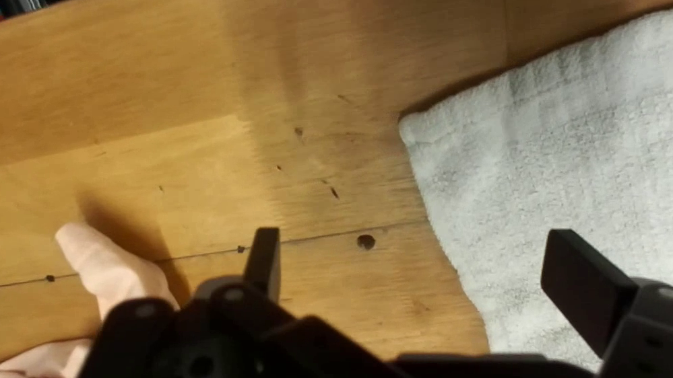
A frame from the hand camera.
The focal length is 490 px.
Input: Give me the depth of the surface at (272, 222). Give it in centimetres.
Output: 25.9
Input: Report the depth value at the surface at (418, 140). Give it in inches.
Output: 8.7
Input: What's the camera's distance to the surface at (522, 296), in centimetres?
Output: 26.2
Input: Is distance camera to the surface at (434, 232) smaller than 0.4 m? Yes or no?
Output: yes
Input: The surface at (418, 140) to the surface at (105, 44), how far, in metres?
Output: 0.148
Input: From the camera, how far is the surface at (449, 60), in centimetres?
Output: 20.7
